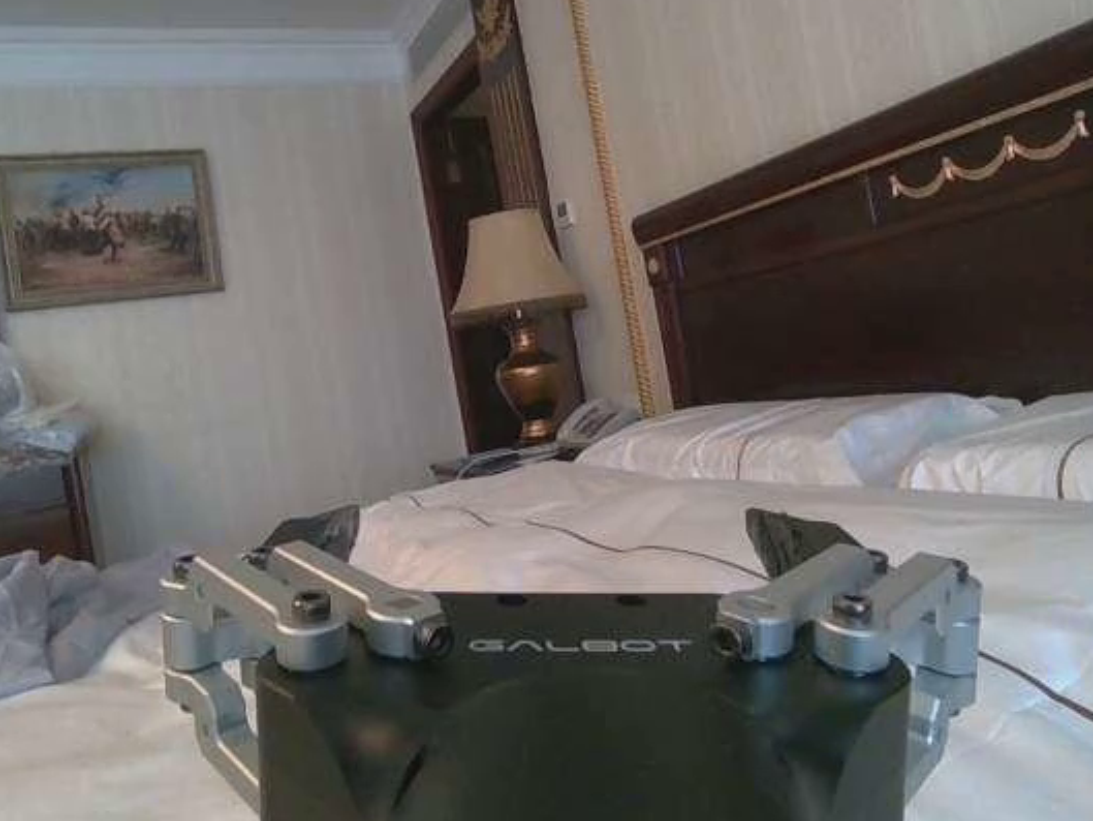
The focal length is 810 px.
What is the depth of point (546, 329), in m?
2.717
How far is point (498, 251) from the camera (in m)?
2.426
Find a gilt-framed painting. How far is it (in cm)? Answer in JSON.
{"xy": [98, 226], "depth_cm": 325.3}
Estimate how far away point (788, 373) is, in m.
1.781
